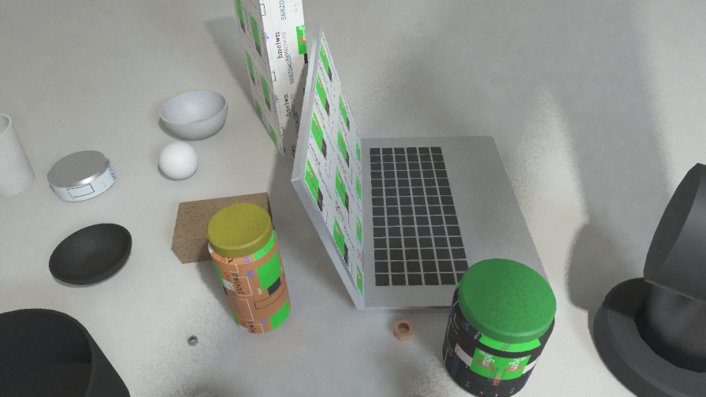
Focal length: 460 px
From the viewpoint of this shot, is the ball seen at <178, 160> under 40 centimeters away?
no

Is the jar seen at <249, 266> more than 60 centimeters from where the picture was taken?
no

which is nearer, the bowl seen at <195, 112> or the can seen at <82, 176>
the can

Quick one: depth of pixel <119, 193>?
67.9 centimeters

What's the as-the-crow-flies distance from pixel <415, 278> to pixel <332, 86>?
26.9 centimeters

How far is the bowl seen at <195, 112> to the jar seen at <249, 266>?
48.0 centimeters

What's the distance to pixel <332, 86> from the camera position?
60.3 centimeters

